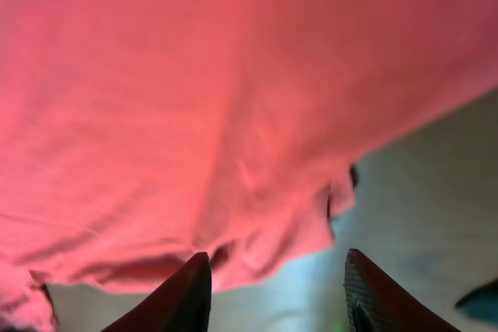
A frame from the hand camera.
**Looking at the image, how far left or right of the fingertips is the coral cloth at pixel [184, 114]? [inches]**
That's 2.7 inches to the left.

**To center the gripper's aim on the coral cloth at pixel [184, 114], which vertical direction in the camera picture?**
Head up to aim at the coral cloth at pixel [184, 114].

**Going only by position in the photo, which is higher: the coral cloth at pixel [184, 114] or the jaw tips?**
In the photo, the coral cloth at pixel [184, 114] appears higher than the jaw tips.

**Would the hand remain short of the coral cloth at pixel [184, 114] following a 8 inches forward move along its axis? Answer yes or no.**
No

